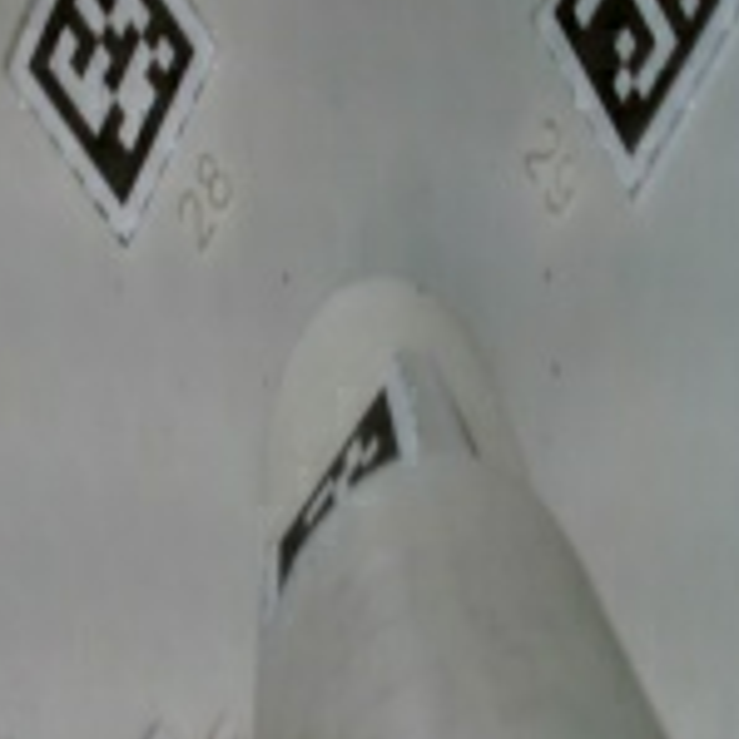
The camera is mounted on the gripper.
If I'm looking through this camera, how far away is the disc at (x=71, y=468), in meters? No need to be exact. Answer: 0.14 m
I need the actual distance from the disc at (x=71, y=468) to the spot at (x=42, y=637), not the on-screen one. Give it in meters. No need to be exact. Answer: 0.02 m
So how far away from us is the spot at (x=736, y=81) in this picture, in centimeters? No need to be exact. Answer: 14 cm
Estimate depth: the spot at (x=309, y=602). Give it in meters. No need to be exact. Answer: 0.08 m
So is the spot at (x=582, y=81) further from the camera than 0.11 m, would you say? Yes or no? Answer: yes
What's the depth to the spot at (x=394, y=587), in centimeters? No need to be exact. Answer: 7 cm
